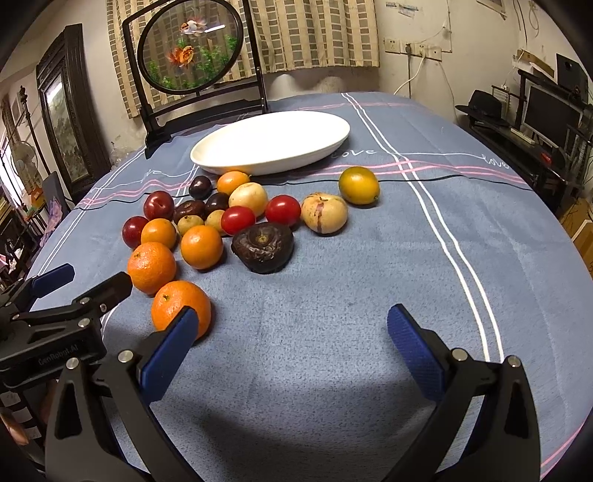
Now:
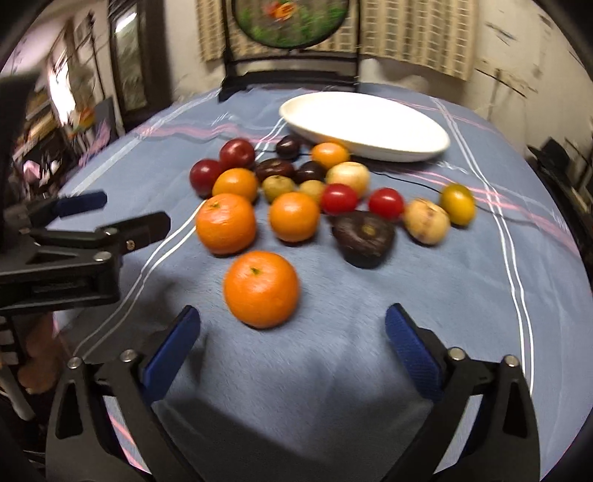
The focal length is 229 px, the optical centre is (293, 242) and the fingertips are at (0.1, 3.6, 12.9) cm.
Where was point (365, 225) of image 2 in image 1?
[259, 235]
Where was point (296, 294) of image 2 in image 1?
[208, 310]
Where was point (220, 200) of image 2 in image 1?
[140, 249]
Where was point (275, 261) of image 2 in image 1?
[181, 286]
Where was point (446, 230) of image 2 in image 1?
[344, 214]
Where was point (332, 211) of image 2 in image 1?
[230, 232]
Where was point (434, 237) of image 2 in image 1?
[330, 225]
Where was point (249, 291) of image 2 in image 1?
[165, 315]
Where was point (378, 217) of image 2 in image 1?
[275, 224]
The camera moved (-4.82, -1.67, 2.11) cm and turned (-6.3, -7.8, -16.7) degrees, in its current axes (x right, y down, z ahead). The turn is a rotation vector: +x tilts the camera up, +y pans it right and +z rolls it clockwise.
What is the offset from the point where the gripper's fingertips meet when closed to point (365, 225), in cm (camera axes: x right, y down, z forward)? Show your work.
Match in image 1: (259, 235)
Lens distortion: small
Without the rotation = (259, 235) rotated by (6.3, 7.8, 16.7) degrees = (297, 205)
Disparity in x = 297 - 365 = -68 px
Pixels from centre = 297 - 293 = 4 px
Depth = (focal length · move right - pixels from centre · move ahead) / disparity = (229 · (-4.82) - 4 · 2.11) / (-68) = (-1103.78 - 8.44) / (-68) = -1112.22 / (-68) = 16.4 cm
Right of the camera ≈ 5.3 cm
Down from the camera ≈ -1.2 cm
From the fingertips = (right, down, depth) - fingertips = (5.3, -1.2, 16.4) - (0.1, 3.6, 12.9) = (5.2, -4.8, 3.5) cm
Is that point where the fingertips would close? no
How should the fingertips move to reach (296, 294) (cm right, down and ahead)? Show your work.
Match in image 1: (208, 310)
Lens distortion: too large to triangulate
Estimated depth ≈ 12.1 cm
Right of the camera = (x - centre x) · depth / focal length = (296 - 293) · 12.1 / 229 = 0.2 cm
Down from the camera = (y - centre y) · depth / focal length = (294 - 242) · 12.1 / 229 = 2.7 cm
From the fingertips = (right, down, depth) - fingertips = (0.2, 2.7, 12.1) - (0.1, 3.6, 12.9) = (0.1, -0.9, -0.8) cm
Is that point where the fingertips would close? yes
